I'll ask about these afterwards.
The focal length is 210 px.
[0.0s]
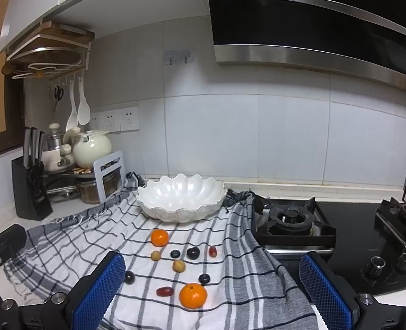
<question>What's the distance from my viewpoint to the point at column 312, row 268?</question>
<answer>around 8.9 centimeters</answer>
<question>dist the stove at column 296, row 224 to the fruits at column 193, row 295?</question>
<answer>around 29.9 centimeters</answer>
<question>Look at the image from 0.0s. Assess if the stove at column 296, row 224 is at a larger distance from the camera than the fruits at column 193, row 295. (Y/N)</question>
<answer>Y</answer>
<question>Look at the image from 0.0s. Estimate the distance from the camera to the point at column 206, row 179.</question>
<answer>around 75.8 centimeters</answer>
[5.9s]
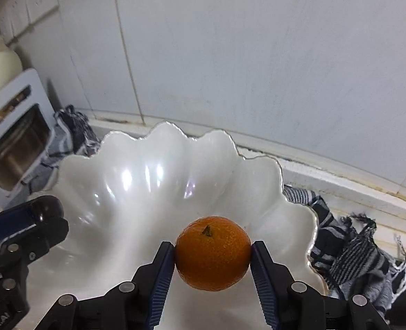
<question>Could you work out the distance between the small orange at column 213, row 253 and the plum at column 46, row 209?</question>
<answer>around 11.5 centimeters</answer>
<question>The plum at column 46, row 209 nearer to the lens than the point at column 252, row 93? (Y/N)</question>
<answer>Y</answer>
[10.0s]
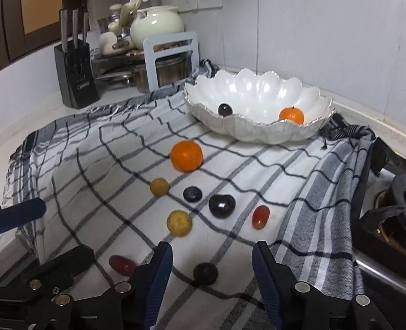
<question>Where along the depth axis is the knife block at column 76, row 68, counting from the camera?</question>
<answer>around 51.0 centimeters</answer>
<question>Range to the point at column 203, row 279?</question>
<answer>around 16.8 centimeters</answer>
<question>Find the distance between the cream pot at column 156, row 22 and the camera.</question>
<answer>around 47.8 centimeters</answer>
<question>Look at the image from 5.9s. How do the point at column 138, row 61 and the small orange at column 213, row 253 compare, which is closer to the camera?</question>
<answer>the small orange at column 213, row 253</answer>
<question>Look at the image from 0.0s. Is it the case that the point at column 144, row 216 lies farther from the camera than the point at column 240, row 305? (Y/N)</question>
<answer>Y</answer>
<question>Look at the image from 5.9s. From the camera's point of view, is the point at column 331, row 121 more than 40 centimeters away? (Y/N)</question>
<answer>N</answer>
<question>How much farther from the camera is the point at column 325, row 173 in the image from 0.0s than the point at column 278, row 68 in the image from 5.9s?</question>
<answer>54.0 centimeters</answer>
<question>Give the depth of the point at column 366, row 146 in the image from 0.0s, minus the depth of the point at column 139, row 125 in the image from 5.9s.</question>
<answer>35.1 centimeters</answer>
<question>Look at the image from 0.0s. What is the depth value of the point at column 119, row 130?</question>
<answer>around 81.2 centimeters</answer>
